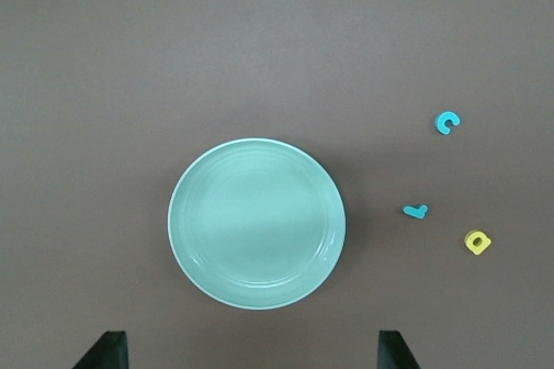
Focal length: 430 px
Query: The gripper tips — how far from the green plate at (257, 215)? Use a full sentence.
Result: The distance separating the green plate at (257, 215) from the fingertips is 330 mm.
